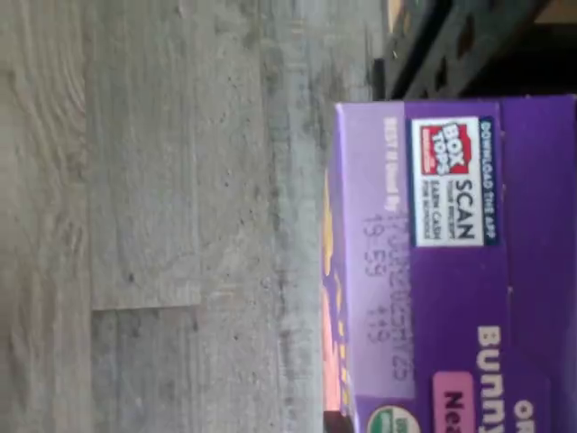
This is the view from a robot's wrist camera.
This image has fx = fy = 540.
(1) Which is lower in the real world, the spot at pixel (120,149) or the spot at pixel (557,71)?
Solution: the spot at pixel (120,149)
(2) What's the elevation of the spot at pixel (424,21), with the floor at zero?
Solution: 176 millimeters
